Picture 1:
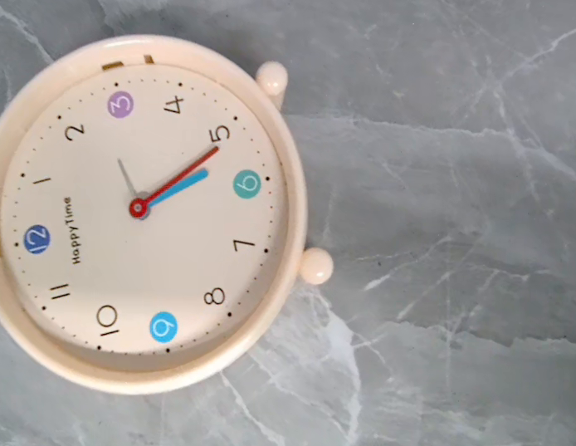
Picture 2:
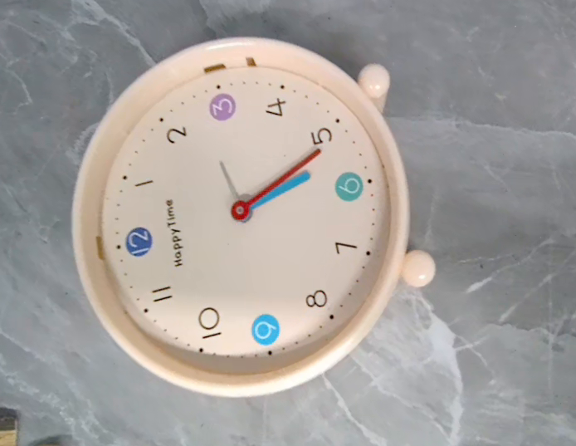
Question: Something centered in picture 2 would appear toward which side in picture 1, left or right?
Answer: left

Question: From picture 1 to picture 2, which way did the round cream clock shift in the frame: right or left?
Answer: right

